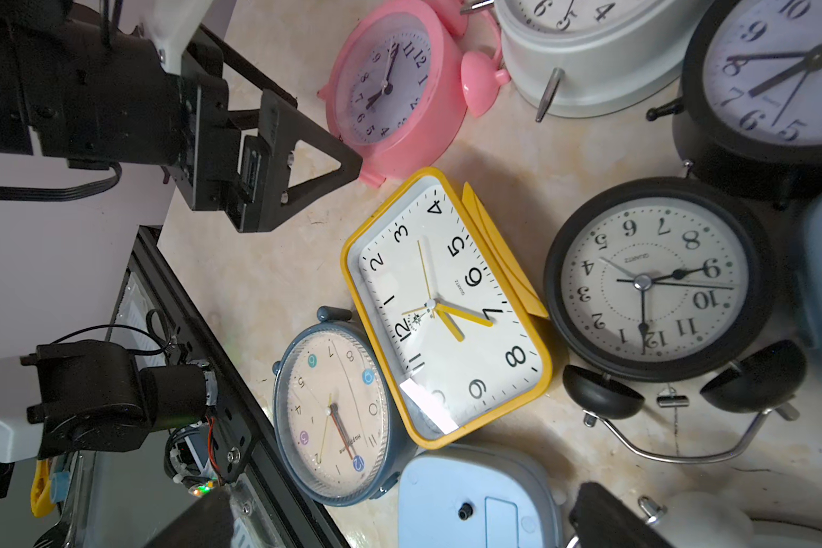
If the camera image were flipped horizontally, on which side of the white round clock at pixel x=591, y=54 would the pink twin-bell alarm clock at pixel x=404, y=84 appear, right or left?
right
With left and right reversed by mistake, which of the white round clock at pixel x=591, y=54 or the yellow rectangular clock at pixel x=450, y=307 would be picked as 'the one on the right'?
the yellow rectangular clock
